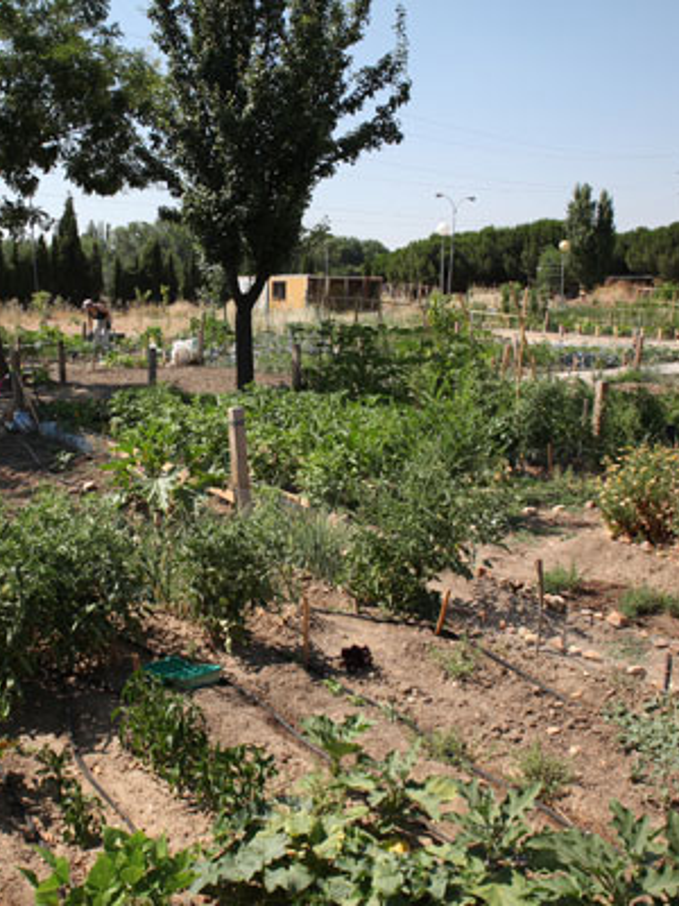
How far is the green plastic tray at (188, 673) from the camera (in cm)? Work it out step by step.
Endpoints: (144, 666), (221, 681)
Real size ≈ 35.8 cm
Apparent size = √((221 − 144)² + (681 − 666)²) = 78 px
Focal length ≈ 870 px
Distance = focal length × real size ÷ apparent size = 870 × 35.8 ÷ 78 = 399.3 cm
